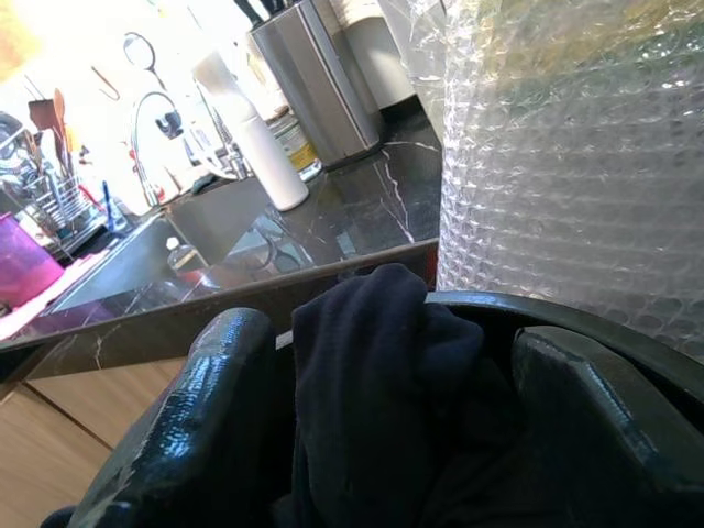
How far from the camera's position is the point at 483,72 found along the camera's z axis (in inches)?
6.31

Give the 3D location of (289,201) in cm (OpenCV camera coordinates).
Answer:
(-9.7, -9.1, 66.0)

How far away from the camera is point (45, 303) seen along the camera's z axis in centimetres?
93.9

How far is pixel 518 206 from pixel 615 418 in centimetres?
11.6

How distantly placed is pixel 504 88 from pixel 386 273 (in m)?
0.078

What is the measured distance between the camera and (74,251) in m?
1.096

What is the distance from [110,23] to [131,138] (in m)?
0.236

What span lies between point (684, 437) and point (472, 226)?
0.480 ft

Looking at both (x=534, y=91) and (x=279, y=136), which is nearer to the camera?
(x=534, y=91)

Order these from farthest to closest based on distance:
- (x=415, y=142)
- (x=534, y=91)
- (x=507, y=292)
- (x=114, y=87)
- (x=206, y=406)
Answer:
(x=114, y=87)
(x=415, y=142)
(x=507, y=292)
(x=534, y=91)
(x=206, y=406)

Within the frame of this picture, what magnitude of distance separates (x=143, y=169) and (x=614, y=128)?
112.8cm

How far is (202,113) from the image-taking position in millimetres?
963

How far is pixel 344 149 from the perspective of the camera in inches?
27.29

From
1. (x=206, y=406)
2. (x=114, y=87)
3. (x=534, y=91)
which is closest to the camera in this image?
(x=206, y=406)

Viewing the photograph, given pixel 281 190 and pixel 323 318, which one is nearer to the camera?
pixel 323 318

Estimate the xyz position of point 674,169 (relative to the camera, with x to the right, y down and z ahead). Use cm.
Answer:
(10.0, -2.9, 13.9)

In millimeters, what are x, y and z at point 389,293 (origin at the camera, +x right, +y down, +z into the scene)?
(13, 11, 164)

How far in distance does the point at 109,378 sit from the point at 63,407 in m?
0.216

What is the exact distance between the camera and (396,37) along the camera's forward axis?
18.1 cm

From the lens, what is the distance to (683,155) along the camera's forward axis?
0.137 meters

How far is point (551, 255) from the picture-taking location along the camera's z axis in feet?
0.548

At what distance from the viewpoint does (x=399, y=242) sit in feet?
1.434
